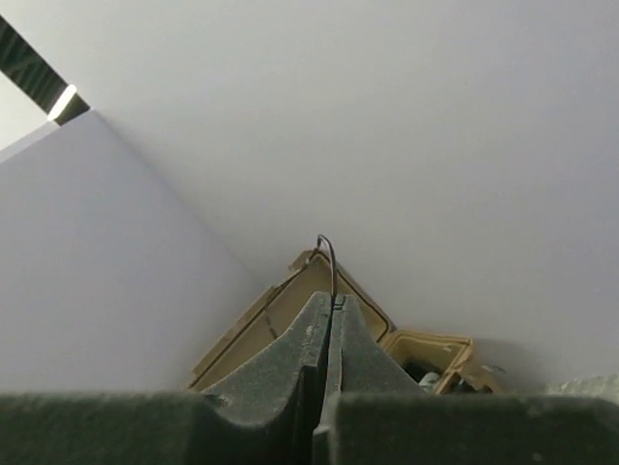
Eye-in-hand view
Of point (x=249, y=0) and point (x=365, y=330), the one in front from the camera's view is point (x=365, y=330).
Of point (x=100, y=275) and point (x=555, y=57), the one in front from the camera's view is point (x=555, y=57).
The z-distance from the camera to point (x=62, y=204) is 95 centimeters.
